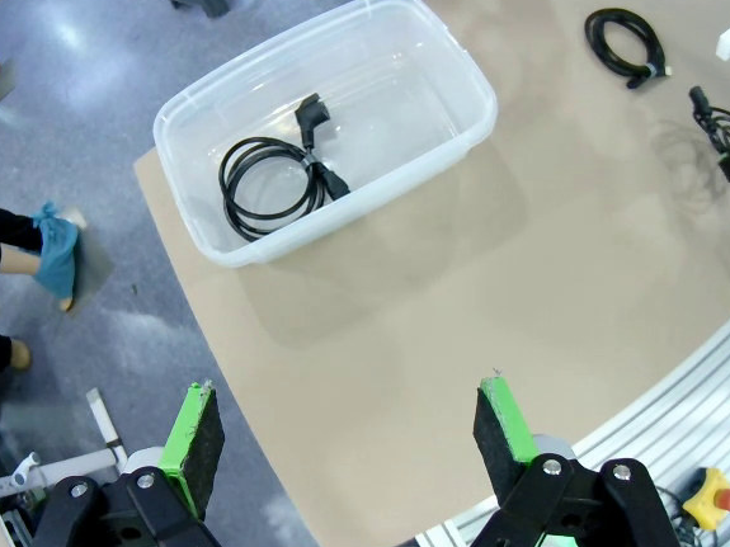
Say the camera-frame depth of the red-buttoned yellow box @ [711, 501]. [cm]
approximately 50.0 centimetres

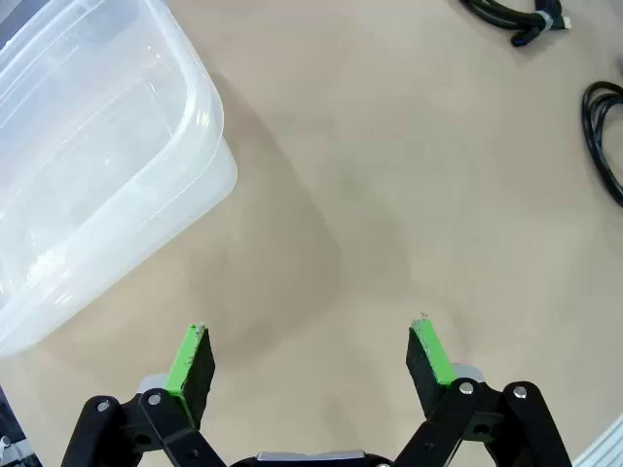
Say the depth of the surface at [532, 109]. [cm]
approximately 23.7 centimetres

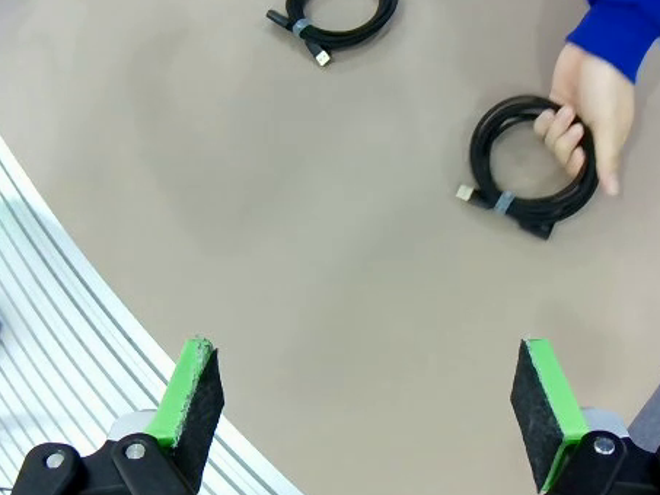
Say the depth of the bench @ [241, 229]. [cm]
approximately 51.7 centimetres

